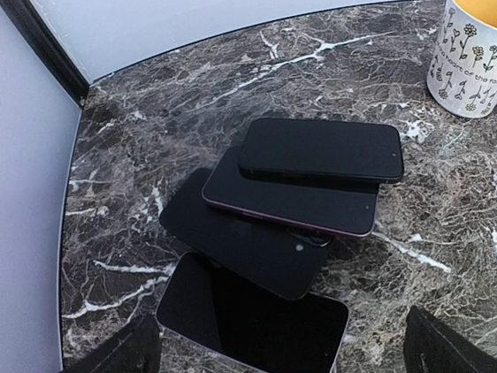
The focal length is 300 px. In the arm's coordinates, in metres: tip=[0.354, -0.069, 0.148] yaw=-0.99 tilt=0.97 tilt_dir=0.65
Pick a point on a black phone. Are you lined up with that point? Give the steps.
Black phone: at (289, 339)
Going straight down, the gripper lands at: (301, 336)
Offset right in the image ≈ -0.009 m
Offset up in the image ≈ -0.003 m
Image right, in the arm's axes = (cos(yaw), sin(yaw)) = (cos(-0.99), sin(-0.99)) = (0.549, -0.836)
Image up, in the arm's axes = (-sin(yaw), cos(yaw)) = (0.836, 0.549)
Move = offset right × image right + offset up × image up = -0.009 × (0.549, -0.836) + (-0.003) × (0.836, 0.549) = (-0.007, 0.006) m
Goal = tip + move = (0.354, -0.069) + (-0.007, 0.006) = (0.347, -0.063) m
Length of the move = √((-0.007)² + 0.006²) = 0.009 m
Lined up (within 0.02 m)? 0.009 < 0.02, so yes
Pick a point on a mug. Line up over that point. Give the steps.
Mug: at (484, 41)
Going straight down, the gripper lands at: (301, 336)
Offset right in the image ≈ 0.172 m
Offset up in the image ≈ 0.191 m
Image right, in the arm's axes = (cos(yaw), sin(yaw)) = (cos(-0.99), sin(-0.99)) = (0.549, -0.836)
Image up, in the arm's axes = (-sin(yaw), cos(yaw)) = (0.836, 0.549)
Move = offset right × image right + offset up × image up = 0.172 × (0.549, -0.836) + 0.191 × (0.836, 0.549) = (0.254, -0.039) m
Goal = tip + move = (0.354, -0.069) + (0.254, -0.039) = (0.608, -0.108) m
Length of the move = √(0.254² + (-0.039)²) = 0.257 m
Lined up before moving (within 0.02 m)? 0.257 ≥ 0.02, so no
